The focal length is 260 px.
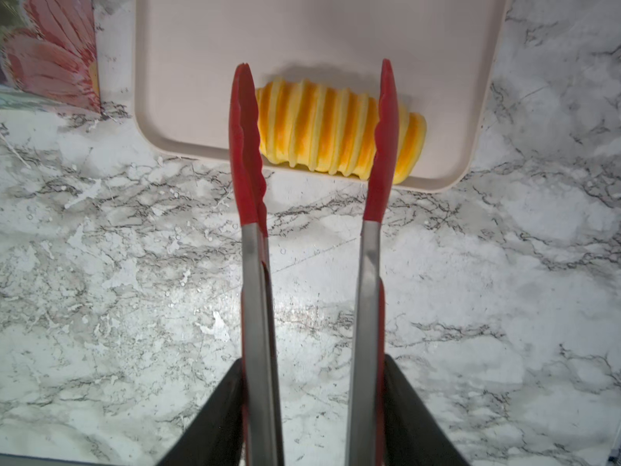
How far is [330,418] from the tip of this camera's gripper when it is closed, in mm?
261

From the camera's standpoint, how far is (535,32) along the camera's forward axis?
226 mm

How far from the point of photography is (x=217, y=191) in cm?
25.8

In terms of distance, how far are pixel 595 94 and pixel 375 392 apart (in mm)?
331

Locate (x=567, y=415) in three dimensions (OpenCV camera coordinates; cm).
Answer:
(29.3, 19.3, 30.2)

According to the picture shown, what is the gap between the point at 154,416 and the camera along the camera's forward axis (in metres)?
0.310

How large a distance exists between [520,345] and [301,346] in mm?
239

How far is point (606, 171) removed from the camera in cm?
24.9

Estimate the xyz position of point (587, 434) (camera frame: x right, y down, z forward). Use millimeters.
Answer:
(320, 216, 306)

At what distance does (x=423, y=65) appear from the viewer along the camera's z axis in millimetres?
231

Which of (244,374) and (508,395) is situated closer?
(244,374)

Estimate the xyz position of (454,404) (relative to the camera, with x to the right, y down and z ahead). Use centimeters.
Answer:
(16.5, 18.2, 30.1)

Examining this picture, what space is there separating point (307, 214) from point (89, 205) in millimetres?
221

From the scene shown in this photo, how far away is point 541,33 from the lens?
22.6 centimetres

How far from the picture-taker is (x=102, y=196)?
0.261 meters

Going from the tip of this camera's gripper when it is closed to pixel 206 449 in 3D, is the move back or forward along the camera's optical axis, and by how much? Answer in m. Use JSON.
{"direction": "back", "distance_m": 0.034}

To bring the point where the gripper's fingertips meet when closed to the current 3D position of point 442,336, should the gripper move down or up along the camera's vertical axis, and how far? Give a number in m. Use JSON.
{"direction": "down", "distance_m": 0.056}

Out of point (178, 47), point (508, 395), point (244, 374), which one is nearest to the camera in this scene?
point (244, 374)

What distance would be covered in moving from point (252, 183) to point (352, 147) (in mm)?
127

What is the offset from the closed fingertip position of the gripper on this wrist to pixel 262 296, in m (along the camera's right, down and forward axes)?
(-0.017, -0.028, -0.008)

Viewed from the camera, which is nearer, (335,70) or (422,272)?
(335,70)

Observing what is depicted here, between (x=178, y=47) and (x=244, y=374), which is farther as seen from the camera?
(x=178, y=47)

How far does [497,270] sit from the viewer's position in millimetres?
270

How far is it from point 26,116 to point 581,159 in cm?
53.3

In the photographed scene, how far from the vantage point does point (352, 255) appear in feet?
0.883

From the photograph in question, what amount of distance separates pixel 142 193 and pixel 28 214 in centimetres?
12.2

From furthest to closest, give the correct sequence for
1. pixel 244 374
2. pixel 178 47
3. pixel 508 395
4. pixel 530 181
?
pixel 508 395, pixel 530 181, pixel 178 47, pixel 244 374
